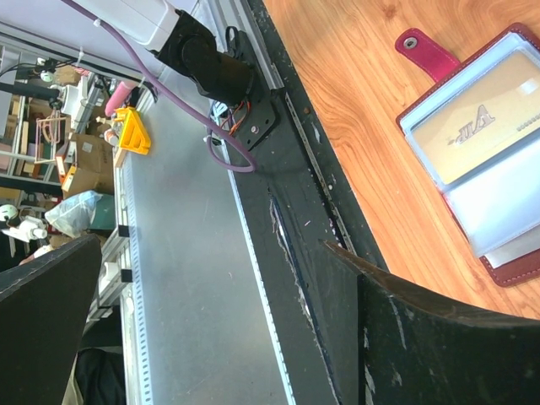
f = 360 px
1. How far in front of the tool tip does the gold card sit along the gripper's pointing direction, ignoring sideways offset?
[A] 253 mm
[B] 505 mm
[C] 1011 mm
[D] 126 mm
[D]
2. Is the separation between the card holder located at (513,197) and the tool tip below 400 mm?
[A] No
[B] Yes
[B]
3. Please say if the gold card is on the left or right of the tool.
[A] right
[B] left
[A]
